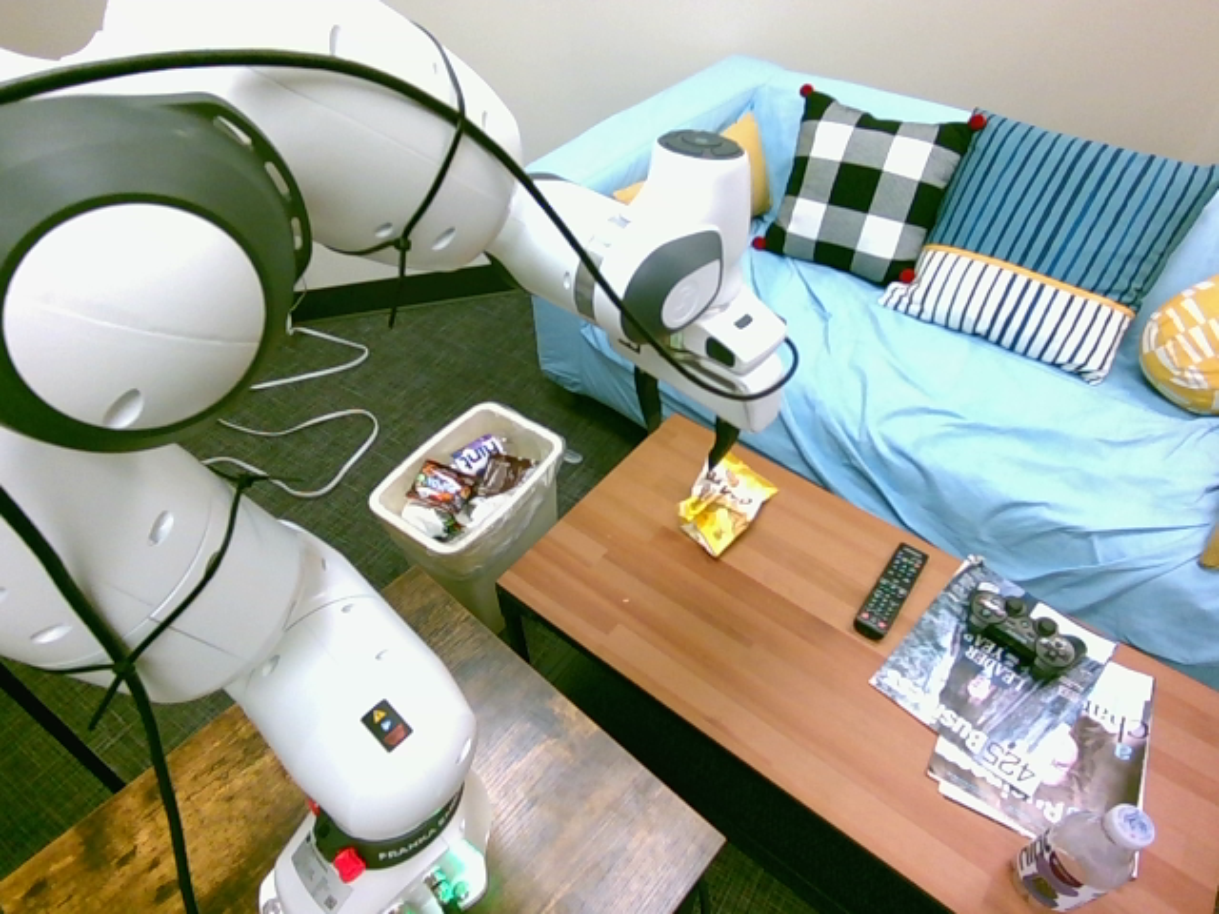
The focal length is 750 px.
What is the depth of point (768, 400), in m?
0.68
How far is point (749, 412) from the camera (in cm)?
68.3
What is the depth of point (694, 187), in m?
0.56
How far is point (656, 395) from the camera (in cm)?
80.8
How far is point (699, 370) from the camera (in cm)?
71.1
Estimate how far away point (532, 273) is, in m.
0.59
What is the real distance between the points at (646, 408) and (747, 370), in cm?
18.8
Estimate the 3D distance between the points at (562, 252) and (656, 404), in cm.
28.4
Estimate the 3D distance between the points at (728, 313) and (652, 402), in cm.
17.9
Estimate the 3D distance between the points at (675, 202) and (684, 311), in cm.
8.0
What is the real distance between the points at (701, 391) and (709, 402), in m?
0.01
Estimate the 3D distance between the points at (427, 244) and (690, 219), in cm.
25.6
